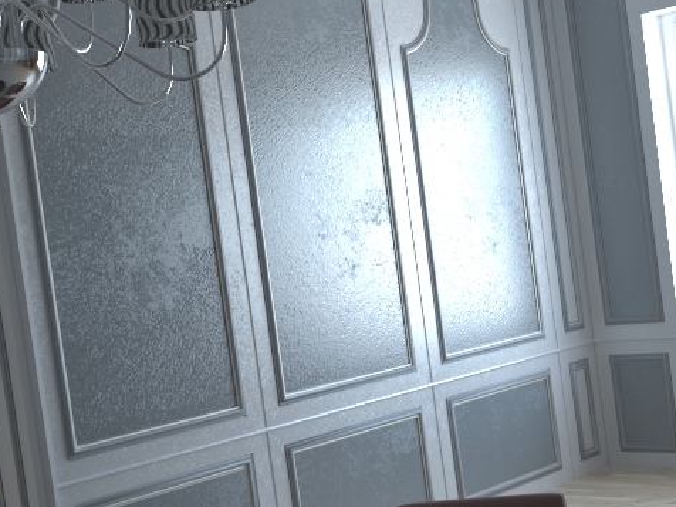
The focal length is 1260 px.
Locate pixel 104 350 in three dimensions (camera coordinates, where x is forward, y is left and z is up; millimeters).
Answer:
(4372, 817, -338)

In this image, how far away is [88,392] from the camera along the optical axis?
4307mm

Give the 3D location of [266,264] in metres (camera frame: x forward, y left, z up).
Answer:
(4.95, 0.28, -0.05)

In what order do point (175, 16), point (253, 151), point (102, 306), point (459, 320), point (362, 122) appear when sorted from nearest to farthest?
point (175, 16) < point (102, 306) < point (253, 151) < point (362, 122) < point (459, 320)

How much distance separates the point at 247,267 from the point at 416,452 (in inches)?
48.9

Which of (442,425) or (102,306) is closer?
(102,306)

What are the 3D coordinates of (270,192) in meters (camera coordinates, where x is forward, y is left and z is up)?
(5.02, 0.27, 0.24)

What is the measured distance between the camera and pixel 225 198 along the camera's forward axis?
484cm

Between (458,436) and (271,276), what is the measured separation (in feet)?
4.37

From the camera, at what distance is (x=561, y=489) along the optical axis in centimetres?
619

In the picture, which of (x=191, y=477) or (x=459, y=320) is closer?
(x=191, y=477)

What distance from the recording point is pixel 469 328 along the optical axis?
19.2 ft

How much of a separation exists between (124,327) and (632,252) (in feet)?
9.79

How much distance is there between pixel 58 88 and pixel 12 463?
4.25 ft

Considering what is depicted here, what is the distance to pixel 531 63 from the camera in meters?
6.41

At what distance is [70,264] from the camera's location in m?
4.30

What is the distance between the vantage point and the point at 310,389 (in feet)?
16.6

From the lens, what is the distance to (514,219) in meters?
6.20

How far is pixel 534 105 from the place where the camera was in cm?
640

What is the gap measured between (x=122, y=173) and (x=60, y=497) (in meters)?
1.16

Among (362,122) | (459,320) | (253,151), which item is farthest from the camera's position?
(459,320)

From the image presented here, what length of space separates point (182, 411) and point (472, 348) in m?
1.74

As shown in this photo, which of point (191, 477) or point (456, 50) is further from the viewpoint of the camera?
point (456, 50)
